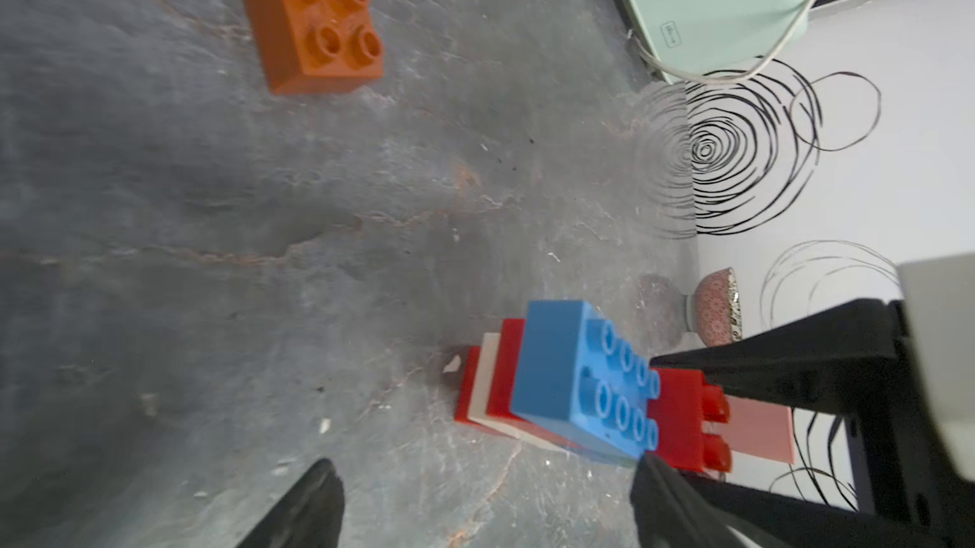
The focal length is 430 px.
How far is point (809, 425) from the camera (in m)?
0.637
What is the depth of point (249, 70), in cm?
12.8
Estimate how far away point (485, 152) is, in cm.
22.6
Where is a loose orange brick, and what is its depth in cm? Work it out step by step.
Location: (312, 27)
Opposite edges: (254, 35), (368, 9)
Span in pixels = sqrt((368 - 254)**2 + (35 - 9)**2) = 117 px
Actual span ~ 3.6 cm
Depth = focal length * actual span / span in pixels = 430 * 3.6 / 117 = 13.2 cm
